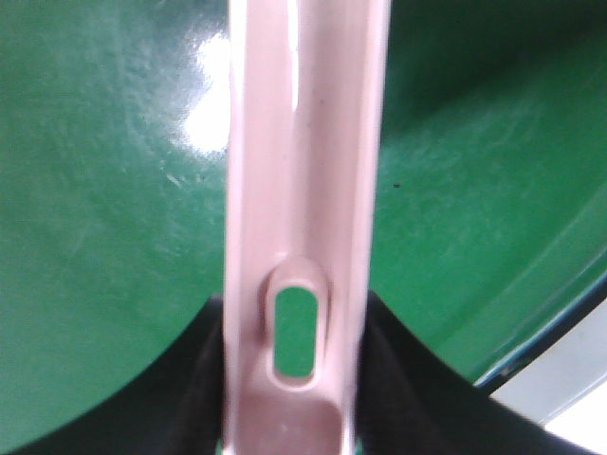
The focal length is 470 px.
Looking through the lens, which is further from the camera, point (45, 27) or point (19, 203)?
point (19, 203)

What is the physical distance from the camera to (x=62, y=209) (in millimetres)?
231

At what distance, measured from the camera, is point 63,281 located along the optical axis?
0.844ft

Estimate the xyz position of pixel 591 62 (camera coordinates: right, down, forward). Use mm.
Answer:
(107, -52, 166)

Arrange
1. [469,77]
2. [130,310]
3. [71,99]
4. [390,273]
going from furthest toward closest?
1. [130,310]
2. [390,273]
3. [71,99]
4. [469,77]

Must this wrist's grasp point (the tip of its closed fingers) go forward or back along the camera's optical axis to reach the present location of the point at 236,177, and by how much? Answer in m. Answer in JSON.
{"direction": "back", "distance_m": 0.020}

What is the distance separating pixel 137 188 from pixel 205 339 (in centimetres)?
14.4

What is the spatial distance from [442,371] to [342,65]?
68 mm

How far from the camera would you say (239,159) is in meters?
0.102

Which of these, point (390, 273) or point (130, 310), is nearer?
point (390, 273)

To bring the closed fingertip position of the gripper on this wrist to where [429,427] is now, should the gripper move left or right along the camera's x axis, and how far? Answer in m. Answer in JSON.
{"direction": "right", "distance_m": 0.019}

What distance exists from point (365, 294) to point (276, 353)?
0.140 meters

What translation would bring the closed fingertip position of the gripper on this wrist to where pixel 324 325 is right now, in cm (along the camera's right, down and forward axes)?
(0.7, -0.5, -2.1)

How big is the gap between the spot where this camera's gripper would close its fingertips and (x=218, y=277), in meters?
0.125

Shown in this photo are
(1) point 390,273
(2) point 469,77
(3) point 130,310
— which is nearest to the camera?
(2) point 469,77

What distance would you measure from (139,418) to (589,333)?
220 mm

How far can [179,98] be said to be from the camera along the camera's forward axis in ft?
0.632

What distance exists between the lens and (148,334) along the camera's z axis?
272 mm

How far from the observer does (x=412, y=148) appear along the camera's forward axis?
0.633ft

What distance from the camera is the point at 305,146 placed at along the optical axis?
114 millimetres

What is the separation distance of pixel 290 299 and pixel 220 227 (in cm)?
4.8

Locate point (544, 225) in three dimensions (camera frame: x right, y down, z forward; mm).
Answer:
(110, 7, 203)

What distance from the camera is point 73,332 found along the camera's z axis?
279mm

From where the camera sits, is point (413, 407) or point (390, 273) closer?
point (413, 407)

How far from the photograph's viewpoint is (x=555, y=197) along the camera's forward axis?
0.641 ft

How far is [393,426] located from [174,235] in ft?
0.597

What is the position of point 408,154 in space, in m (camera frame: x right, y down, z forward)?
(0.049, -0.022, 0.195)
